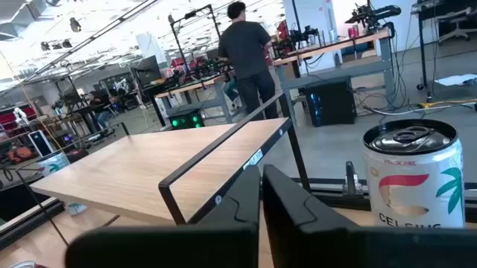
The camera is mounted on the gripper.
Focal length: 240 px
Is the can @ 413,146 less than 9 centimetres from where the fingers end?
no
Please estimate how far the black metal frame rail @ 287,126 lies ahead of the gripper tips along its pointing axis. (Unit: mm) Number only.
197
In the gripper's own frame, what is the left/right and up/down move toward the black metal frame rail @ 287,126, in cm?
right 5.2; down 4.6
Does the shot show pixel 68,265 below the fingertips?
yes
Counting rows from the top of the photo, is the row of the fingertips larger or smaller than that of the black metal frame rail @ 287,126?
larger
